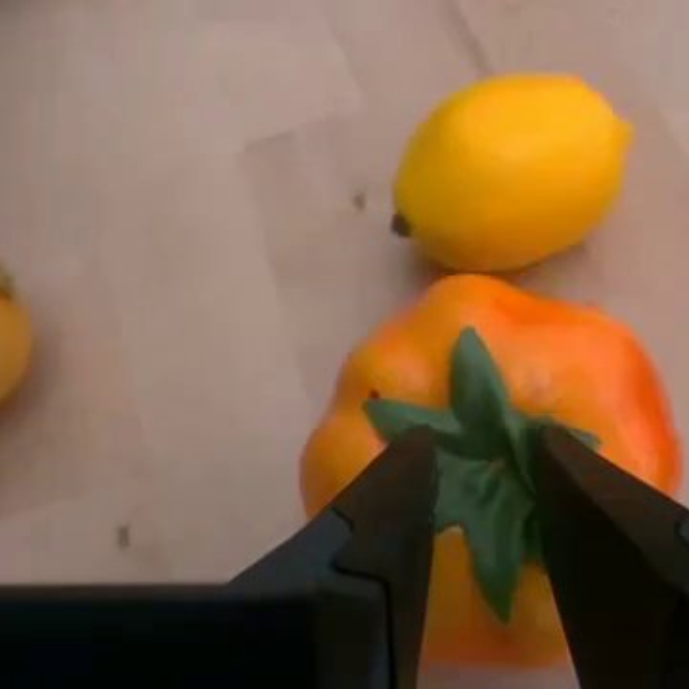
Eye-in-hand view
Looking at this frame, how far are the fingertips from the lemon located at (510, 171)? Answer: 2.8 inches
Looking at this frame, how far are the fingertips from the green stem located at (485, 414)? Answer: 0.3 inches
